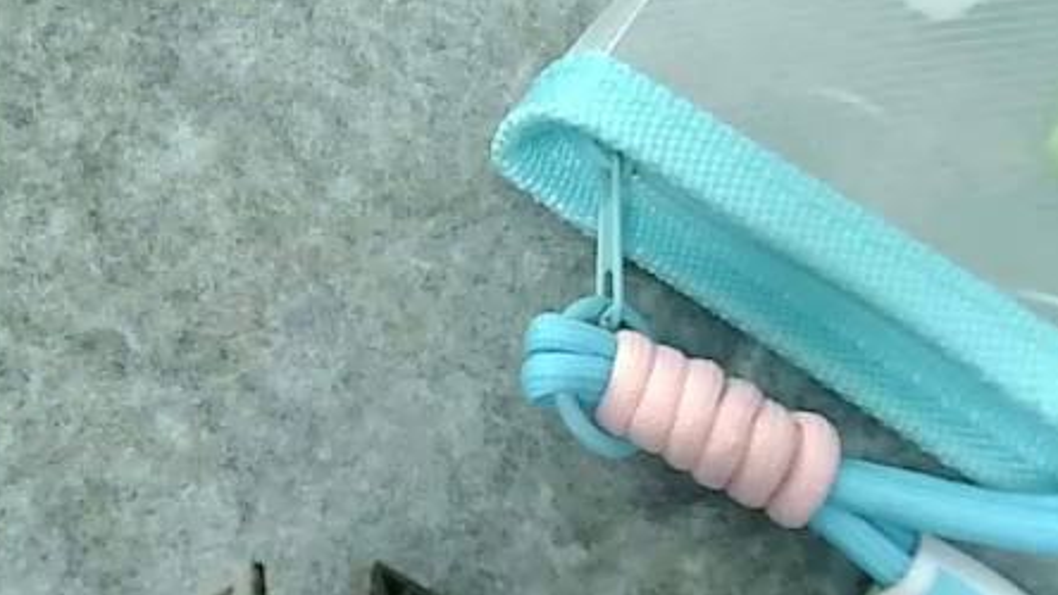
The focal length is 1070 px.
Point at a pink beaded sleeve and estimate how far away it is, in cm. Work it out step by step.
Location: (720, 422)
Opposite edges: (610, 375), (830, 485)
Size in pixels = √((830 - 610)² + (485 - 375)²) = 246 px
Actual size ≈ 3.2 cm
Distance = focal length · actual size / size in pixels = 1070 · 3.2 / 246 = 13.9 cm
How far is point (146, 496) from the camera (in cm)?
15.7
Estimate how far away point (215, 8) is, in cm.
18.1
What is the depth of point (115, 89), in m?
0.177
